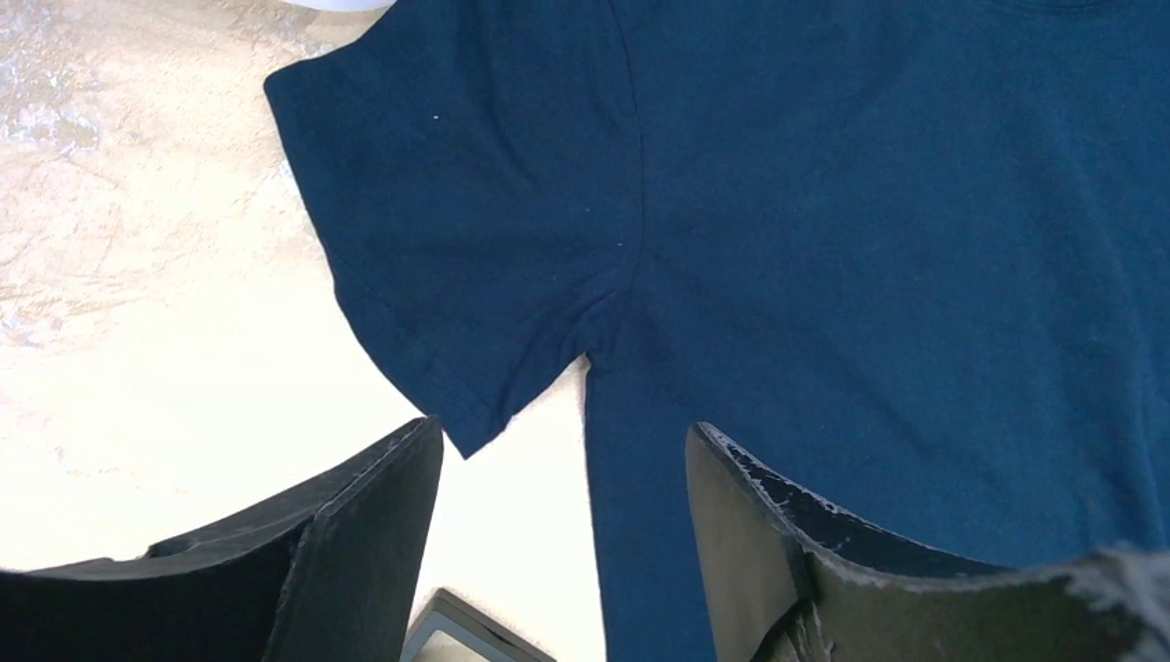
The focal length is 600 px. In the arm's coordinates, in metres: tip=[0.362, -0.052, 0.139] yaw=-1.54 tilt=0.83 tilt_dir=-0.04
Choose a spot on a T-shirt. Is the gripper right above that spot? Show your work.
T-shirt: pixel (802, 203)
Spot straight below the gripper: (552, 384)
Error right in the picture ≈ 0.115 m
Error up in the picture ≈ 0.086 m
Picture right, in the arm's axes = (cos(yaw), sin(yaw)) = (cos(-1.54), sin(-1.54)) = (0.031, -1.000)
Picture up, in the arm's axes = (-sin(yaw), cos(yaw)) = (1.000, 0.031)
Move = error right × picture right + error up × picture up = 0.115 × (0.031, -1.000) + 0.086 × (1.000, 0.031) = (0.090, -0.112) m
New position = tip + move = (0.362, -0.052) + (0.090, -0.112) = (0.452, -0.164) m
Distance to move = √(0.090² + (-0.112)²) = 0.144 m
Lined up (within 0.02 m)? 0.144 ≥ 0.02, so no
